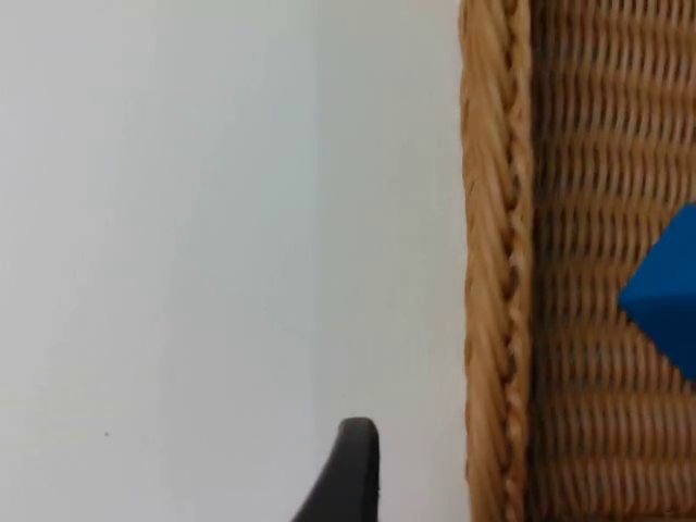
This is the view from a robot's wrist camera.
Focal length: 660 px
**Question:** How far does the surface at (x=74, y=38) lie from the point of view of this shot?
**Answer:** 24.0 cm.

**Question:** Quick one: depth of the surface at (x=617, y=144)?
**Answer:** 27.2 cm.

**Question:** depth from camera for the surface at (x=102, y=371)
**Answer:** 23.7 cm.

**Question:** What is the depth value of the surface at (x=593, y=384)?
**Answer:** 26.6 cm.

**Question:** From the camera, how far is the surface at (x=182, y=278)?
**Answer:** 24.6 cm.

